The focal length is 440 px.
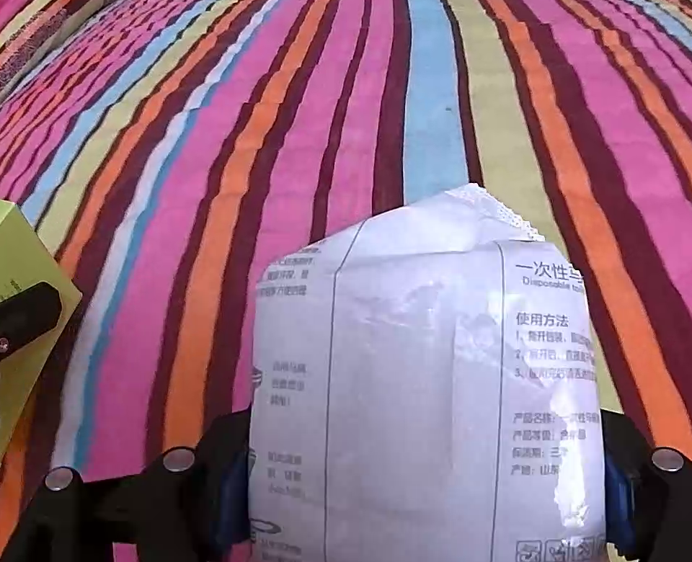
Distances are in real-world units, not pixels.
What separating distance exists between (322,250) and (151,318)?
12.1cm

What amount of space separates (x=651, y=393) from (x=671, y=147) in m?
0.162

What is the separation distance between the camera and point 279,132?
0.246 meters

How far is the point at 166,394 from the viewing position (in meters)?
0.161

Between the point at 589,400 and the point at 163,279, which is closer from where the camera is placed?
the point at 589,400

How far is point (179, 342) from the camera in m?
0.174

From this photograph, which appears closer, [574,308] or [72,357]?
[574,308]

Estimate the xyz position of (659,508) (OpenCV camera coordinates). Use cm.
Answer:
(5.4, 4.3, 5.7)

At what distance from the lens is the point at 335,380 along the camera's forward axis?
0.084 metres

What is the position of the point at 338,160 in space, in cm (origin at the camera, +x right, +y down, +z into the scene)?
(-0.5, -6.2, 22.3)

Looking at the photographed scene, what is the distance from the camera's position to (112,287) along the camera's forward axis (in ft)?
0.647

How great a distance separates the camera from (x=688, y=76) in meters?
0.242

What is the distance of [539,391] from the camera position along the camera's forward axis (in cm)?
7.5

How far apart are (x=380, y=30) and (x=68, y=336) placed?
310 mm

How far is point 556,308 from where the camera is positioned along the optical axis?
0.080 metres

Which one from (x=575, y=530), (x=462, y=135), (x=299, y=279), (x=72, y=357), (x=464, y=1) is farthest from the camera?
(x=464, y=1)

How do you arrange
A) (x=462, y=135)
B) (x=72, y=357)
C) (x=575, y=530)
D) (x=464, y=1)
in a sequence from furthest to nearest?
(x=464, y=1) > (x=462, y=135) > (x=72, y=357) > (x=575, y=530)

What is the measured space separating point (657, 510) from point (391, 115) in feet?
0.758

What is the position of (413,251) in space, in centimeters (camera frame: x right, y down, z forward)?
(1.4, -0.6, 9.3)

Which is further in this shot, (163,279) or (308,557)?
(163,279)

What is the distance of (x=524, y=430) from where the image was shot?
7.3 centimetres

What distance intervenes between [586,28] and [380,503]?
1.299 ft

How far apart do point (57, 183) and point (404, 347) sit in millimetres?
299
